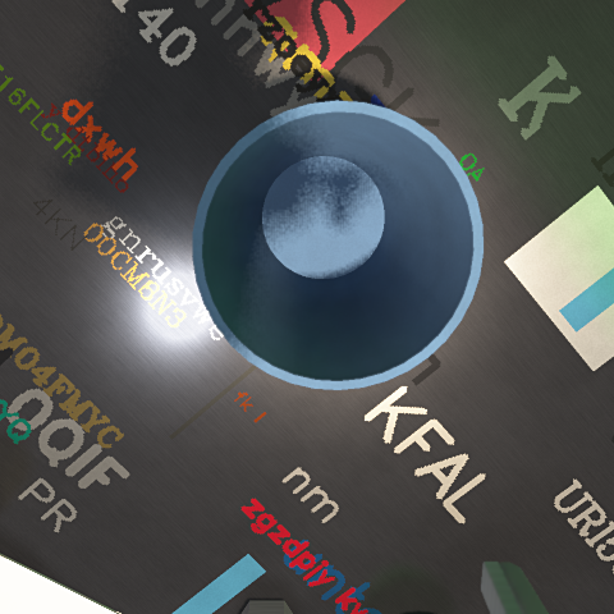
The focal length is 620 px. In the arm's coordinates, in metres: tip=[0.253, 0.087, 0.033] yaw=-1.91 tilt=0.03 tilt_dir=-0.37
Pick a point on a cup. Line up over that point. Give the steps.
Cup: pixel (338, 244)
Going straight down, the gripper lands at: (264, 361)
Error right in the picture ≈ 0.030 m
Error up in the picture ≈ 0.022 m
Picture right, in the arm's axes = (cos(yaw), sin(yaw)) = (cos(-1.91), sin(-1.91)) = (-0.333, -0.943)
Picture up, in the arm's axes = (-sin(yaw), cos(yaw)) = (0.943, -0.333)
Move = error right · picture right + error up · picture up = 0.030 · (-0.333, -0.943) + 0.022 · (0.943, -0.333) = (0.011, -0.036) m
Target = tip + move = (0.253, 0.087) + (0.011, -0.036) = (0.264, 0.051) m
Distance to move = √(0.011² + (-0.036)²) = 0.038 m
Lined up already (within 0.02 m)? 0.038 ≥ 0.02, so no
